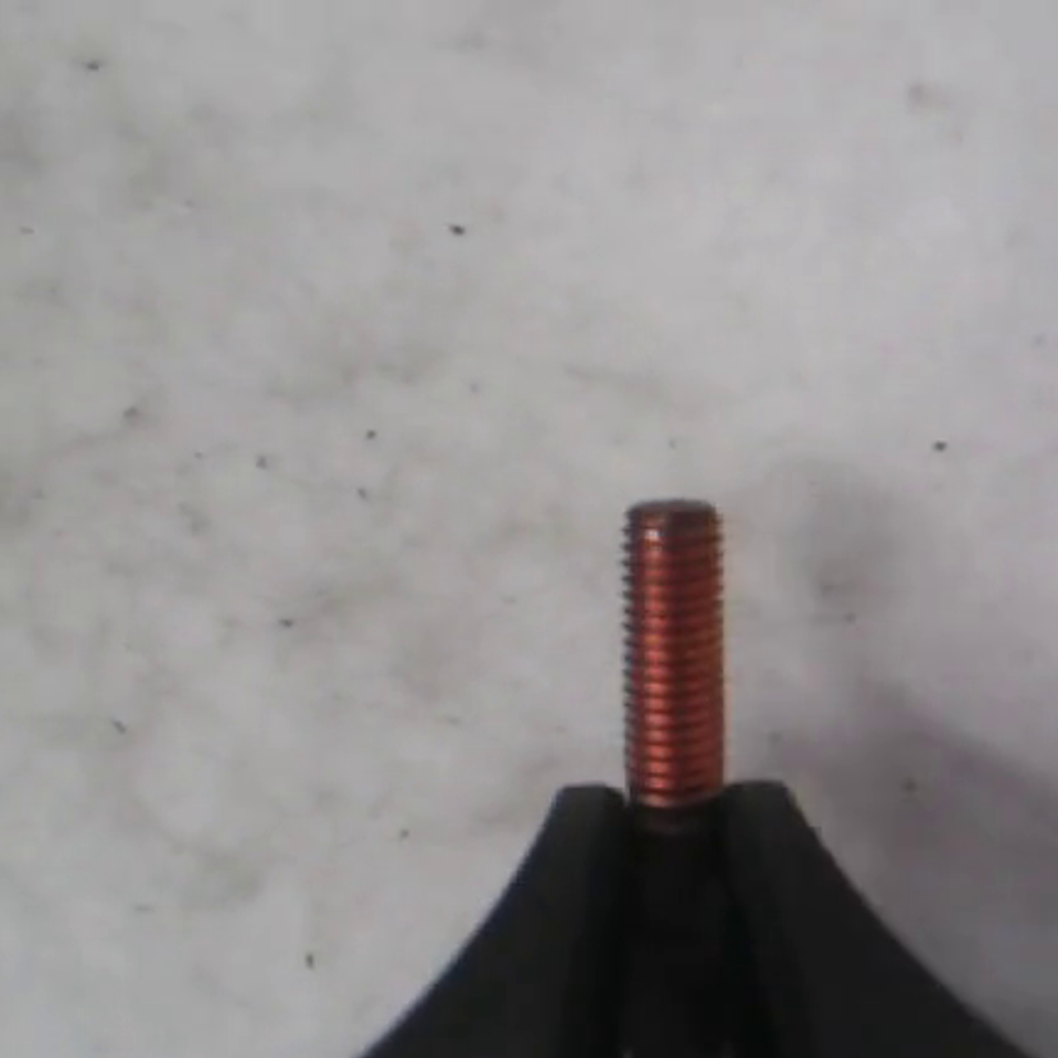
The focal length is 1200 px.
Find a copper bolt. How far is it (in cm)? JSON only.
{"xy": [672, 535], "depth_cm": 10.4}
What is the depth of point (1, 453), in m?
0.174
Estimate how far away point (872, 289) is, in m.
0.125
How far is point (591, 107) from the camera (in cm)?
13.0
